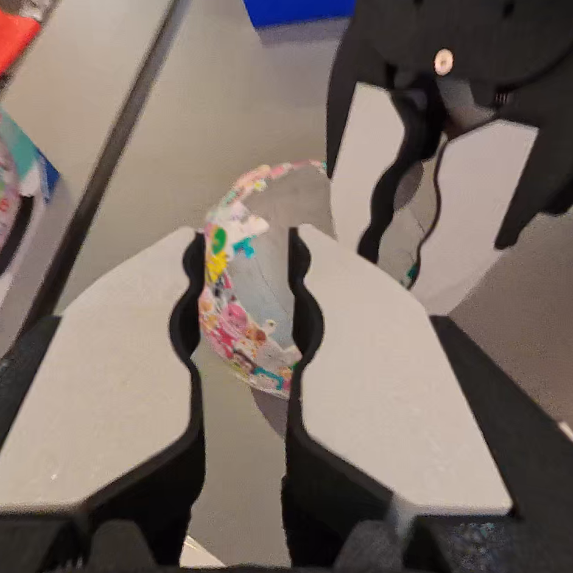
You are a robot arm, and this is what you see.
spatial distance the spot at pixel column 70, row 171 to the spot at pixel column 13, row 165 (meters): 0.062
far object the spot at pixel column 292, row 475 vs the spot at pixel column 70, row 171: spot at pixel column 70, row 171
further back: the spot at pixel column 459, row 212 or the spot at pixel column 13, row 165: spot at pixel column 13, row 165
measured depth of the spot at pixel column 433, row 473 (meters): 0.069
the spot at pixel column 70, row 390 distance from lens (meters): 0.076
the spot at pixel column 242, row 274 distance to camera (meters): 0.218
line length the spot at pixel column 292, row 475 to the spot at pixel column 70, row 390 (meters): 0.037
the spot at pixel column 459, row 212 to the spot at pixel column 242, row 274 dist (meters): 0.093
